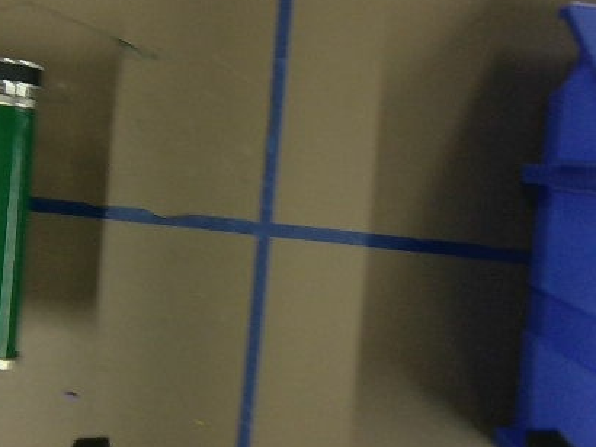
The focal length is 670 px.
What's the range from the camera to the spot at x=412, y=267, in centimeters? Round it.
49 centimeters

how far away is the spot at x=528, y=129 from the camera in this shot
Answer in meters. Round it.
0.48 meters

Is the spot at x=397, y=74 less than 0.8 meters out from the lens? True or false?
True

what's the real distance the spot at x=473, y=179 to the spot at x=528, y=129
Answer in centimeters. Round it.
5 centimeters

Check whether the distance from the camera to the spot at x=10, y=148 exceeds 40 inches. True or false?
False

